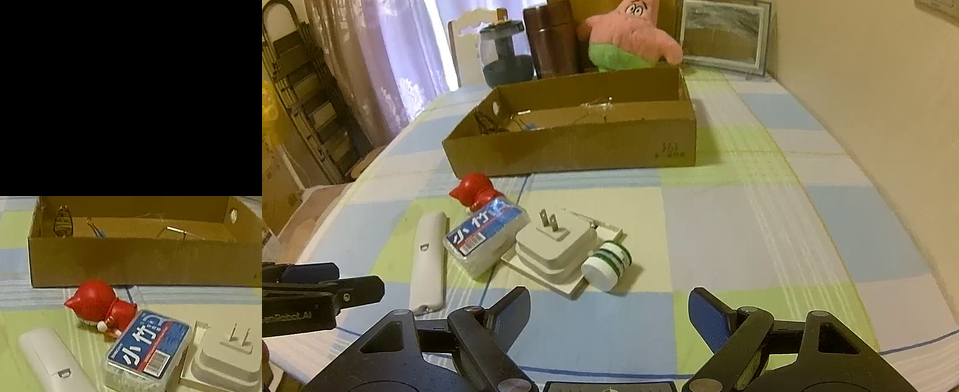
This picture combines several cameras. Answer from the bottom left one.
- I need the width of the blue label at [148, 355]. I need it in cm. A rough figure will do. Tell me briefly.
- The width across the blue label at [148, 355] works out to 5 cm.
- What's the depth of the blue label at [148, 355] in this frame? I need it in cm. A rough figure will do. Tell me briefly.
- From the viewpoint of this photo, the blue label at [148, 355] is 28 cm away.
